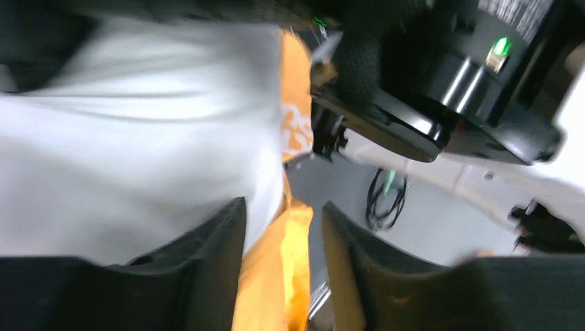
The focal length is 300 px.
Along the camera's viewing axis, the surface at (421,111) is 0.10 m out.
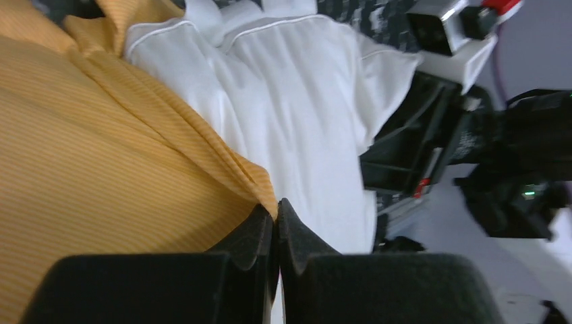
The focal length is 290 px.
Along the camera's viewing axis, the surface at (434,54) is 0.24 m out.
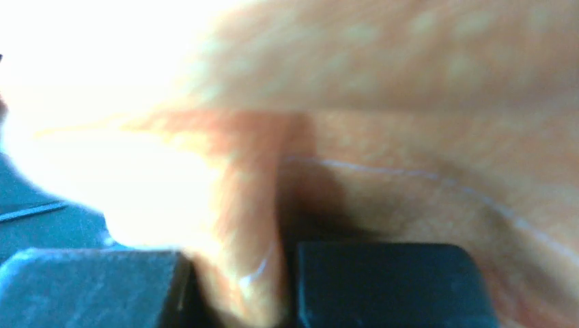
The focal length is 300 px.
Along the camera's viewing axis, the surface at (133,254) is 0.03 m out.
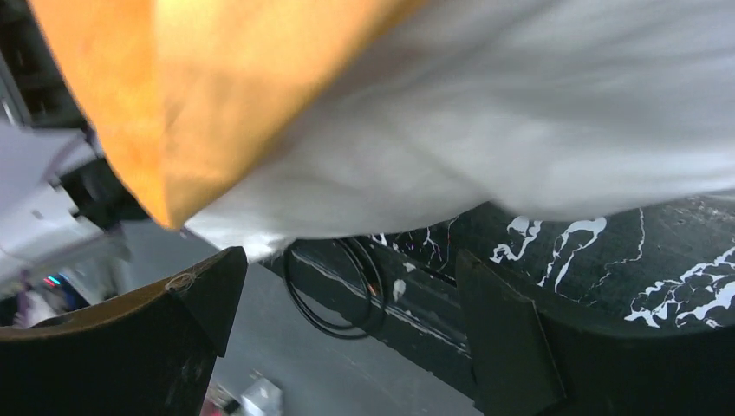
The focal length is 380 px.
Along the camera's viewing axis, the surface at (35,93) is 0.22 m out.
